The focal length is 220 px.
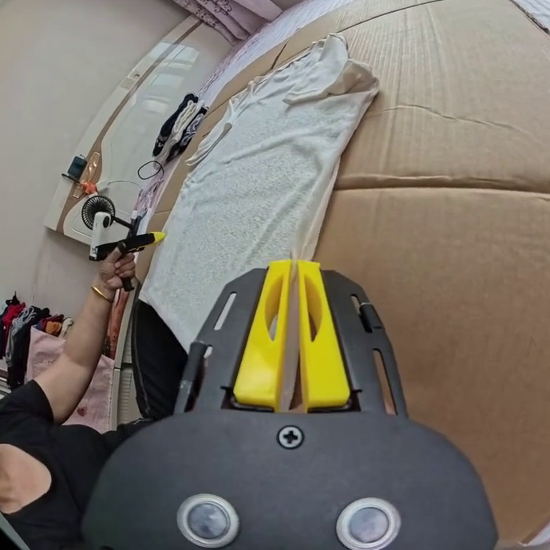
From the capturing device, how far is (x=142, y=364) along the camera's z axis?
0.766 meters

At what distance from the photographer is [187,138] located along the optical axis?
1.180m

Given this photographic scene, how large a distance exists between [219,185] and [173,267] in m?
0.271

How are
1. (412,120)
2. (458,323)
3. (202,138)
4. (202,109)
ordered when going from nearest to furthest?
(458,323)
(412,120)
(202,138)
(202,109)

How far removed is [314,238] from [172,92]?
2.387 metres

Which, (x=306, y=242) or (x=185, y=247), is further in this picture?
(x=185, y=247)

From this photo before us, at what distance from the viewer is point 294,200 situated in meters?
0.306

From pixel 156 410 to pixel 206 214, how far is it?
757 mm

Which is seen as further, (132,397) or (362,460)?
(132,397)

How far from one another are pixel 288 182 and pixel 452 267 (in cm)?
25.9

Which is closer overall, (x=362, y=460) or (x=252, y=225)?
(x=362, y=460)

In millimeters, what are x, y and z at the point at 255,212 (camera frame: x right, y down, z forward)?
(-33, -107, 374)

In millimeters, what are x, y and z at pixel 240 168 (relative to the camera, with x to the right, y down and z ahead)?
(-81, -242, 474)

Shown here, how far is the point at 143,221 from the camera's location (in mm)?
1259

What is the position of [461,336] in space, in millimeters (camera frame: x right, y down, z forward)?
(144, 49, 132)

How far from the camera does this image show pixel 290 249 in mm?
286

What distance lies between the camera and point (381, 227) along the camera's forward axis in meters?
0.206

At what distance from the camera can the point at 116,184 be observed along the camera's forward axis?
4.815ft

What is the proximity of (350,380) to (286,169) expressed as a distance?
350 millimetres

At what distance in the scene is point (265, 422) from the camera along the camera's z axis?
49 mm

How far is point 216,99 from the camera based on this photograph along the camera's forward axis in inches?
43.30

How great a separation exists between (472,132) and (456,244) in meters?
0.132

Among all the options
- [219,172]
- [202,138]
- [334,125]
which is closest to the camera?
[334,125]
